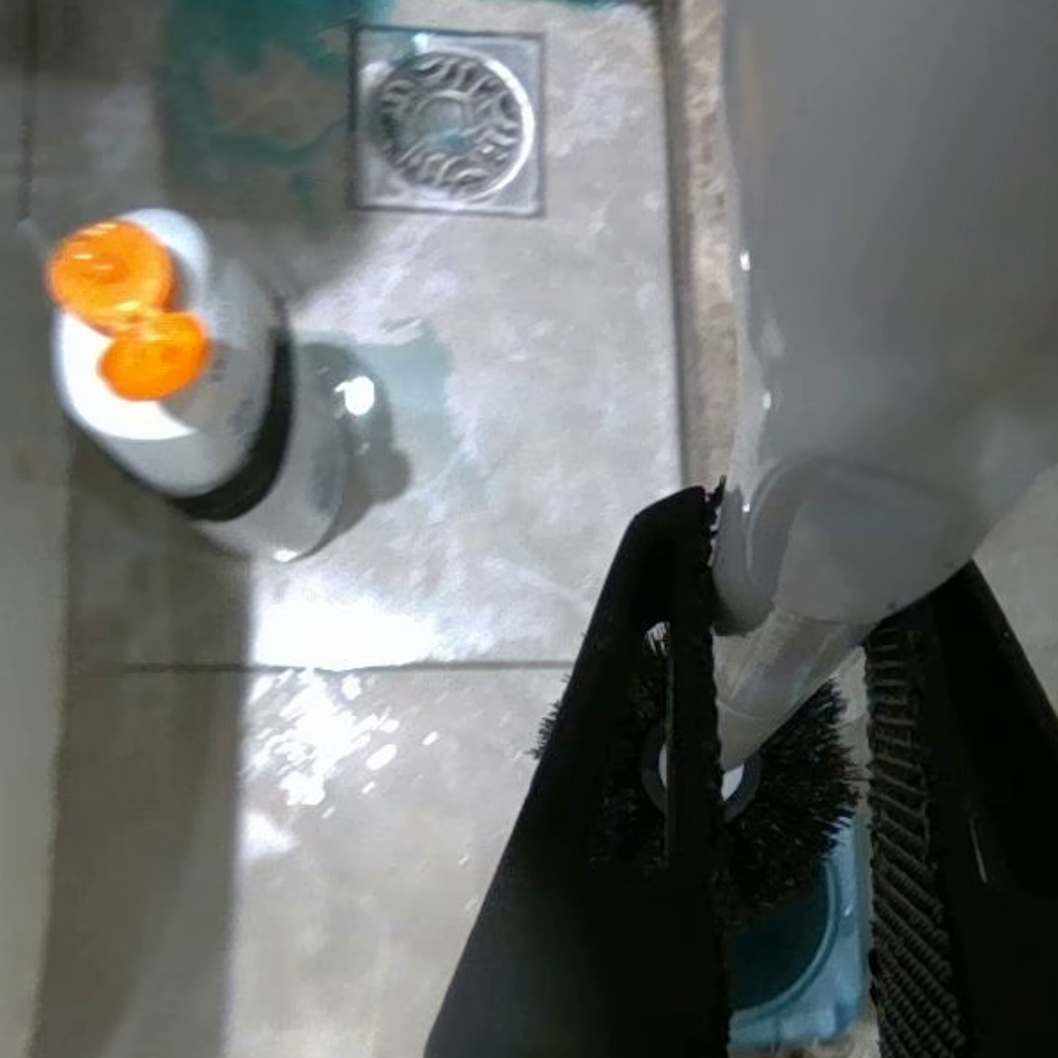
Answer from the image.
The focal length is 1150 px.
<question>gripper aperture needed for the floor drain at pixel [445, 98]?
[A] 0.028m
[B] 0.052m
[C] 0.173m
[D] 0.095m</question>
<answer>[D]</answer>
